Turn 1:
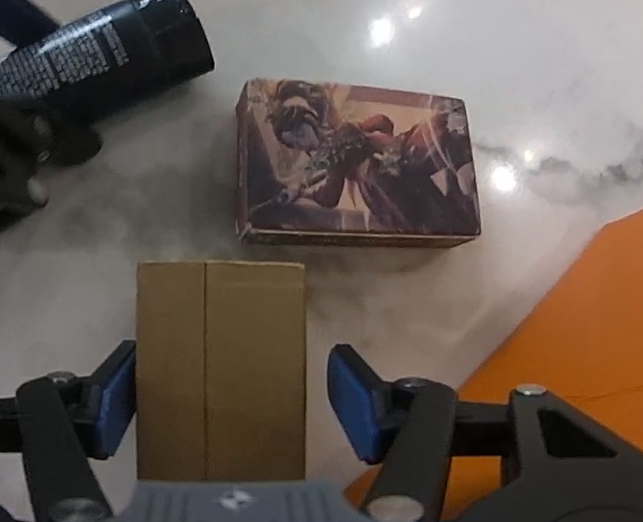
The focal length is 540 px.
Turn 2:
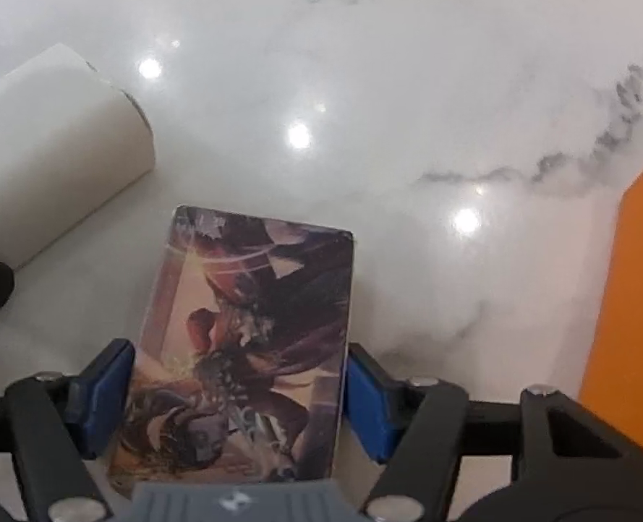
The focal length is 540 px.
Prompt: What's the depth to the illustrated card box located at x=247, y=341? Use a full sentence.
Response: The z-distance from the camera to the illustrated card box located at x=247, y=341 is 13.0 cm.

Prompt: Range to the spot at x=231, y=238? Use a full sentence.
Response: Looking through the camera, the spot at x=231, y=238 is about 14.4 cm away.

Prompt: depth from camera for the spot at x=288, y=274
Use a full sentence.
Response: The z-distance from the camera to the spot at x=288, y=274 is 14.1 cm.

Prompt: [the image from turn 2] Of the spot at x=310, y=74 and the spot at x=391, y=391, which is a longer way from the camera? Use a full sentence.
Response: Ranking the spot at x=310, y=74 and the spot at x=391, y=391 by depth, the farther comes out as the spot at x=310, y=74.

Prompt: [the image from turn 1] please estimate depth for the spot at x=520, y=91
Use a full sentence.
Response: The estimated depth of the spot at x=520, y=91 from the camera is 24.2 cm.

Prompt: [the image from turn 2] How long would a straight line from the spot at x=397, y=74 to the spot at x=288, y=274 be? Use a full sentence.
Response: The vector from the spot at x=397, y=74 to the spot at x=288, y=274 has a length of 13.7 cm.

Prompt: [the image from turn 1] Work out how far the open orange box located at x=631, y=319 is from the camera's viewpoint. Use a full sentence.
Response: The z-distance from the camera to the open orange box located at x=631, y=319 is 14.6 cm.

